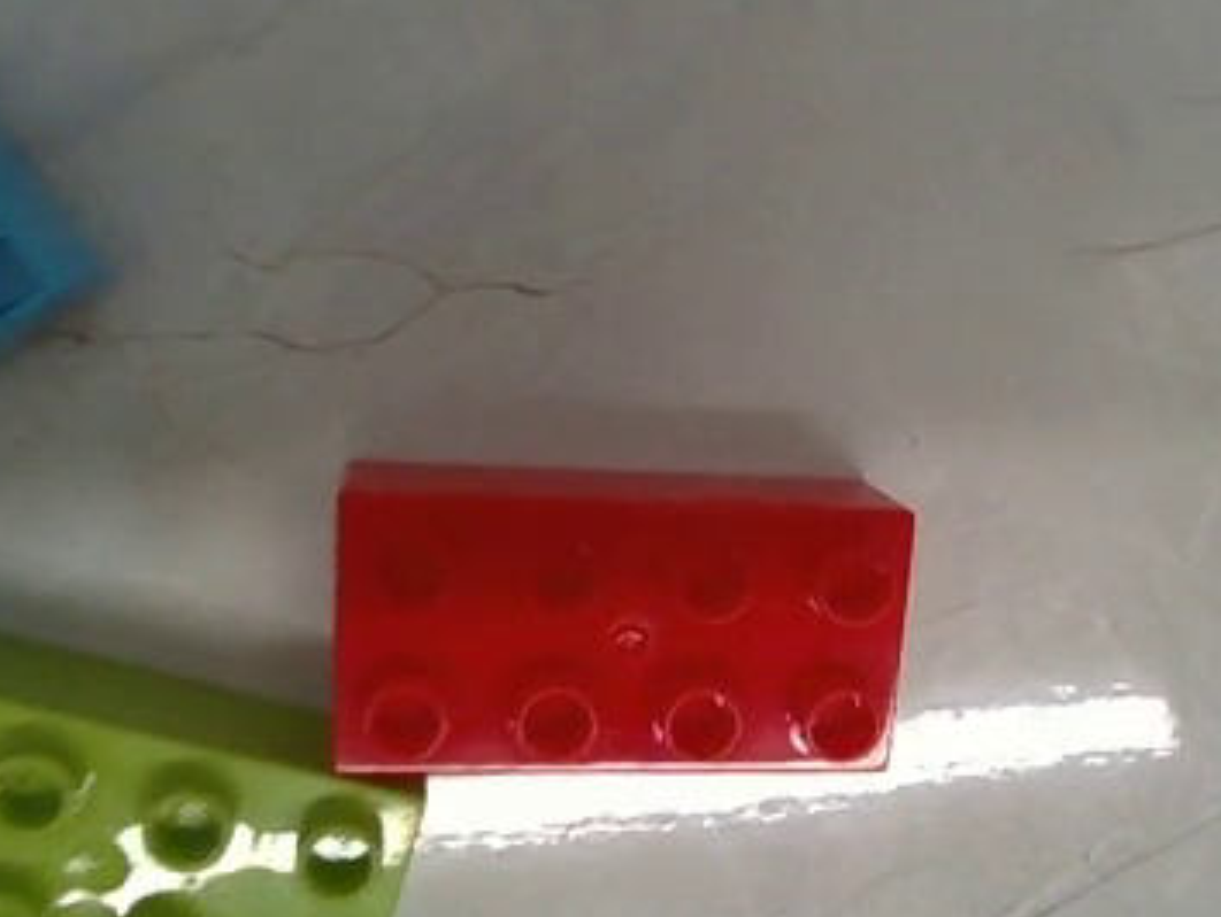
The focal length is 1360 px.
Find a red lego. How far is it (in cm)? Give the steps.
Pixel: (539, 618)
Edges: (336, 617), (901, 617)
Size in pixels = 901 - 336 = 565 px
Actual size ≈ 6.2 cm
Distance from the camera = focal length * actual size / size in pixels = 1360 * 6.2 / 565 = 14.9 cm
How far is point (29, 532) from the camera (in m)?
0.153
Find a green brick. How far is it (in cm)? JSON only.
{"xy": [1, 798], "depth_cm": 14.0}
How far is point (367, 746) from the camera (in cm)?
14.6
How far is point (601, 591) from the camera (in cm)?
14.6
